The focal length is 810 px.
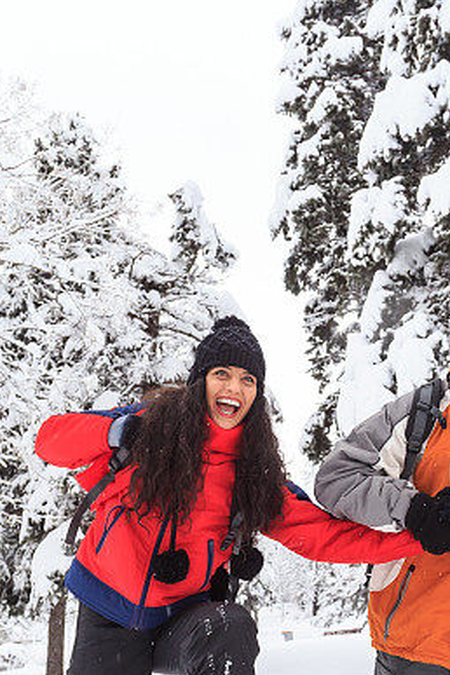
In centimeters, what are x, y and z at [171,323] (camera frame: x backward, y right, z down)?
(-1313, -84, -19)

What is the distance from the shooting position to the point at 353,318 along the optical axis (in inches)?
468

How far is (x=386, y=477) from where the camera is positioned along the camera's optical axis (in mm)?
2938

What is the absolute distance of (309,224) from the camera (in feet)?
39.3

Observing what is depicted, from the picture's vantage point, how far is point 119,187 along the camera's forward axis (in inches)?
560

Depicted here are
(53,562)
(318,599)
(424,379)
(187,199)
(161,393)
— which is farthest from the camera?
(318,599)

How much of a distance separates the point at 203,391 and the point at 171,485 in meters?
0.40

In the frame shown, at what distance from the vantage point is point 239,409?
2.98 meters

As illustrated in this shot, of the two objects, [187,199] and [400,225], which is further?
[187,199]

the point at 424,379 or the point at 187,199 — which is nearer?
the point at 424,379

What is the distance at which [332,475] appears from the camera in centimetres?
299

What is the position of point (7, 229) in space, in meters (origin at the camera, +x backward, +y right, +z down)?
(-9.71, -2.48, -1.20)

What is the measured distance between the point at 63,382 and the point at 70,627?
2003 cm

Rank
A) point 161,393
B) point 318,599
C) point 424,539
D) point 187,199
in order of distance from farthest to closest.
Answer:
point 318,599, point 187,199, point 161,393, point 424,539

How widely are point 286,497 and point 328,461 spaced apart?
0.70 feet

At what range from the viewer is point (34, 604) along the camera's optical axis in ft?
39.7

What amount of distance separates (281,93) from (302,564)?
31.8m

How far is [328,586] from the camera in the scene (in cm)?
3316

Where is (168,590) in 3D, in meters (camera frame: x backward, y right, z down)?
(-2.82, -0.21, 0.91)

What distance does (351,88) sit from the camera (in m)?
12.7

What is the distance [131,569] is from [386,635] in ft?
3.28

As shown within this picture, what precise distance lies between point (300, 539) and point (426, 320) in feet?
22.8

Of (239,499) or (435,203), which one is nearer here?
(239,499)
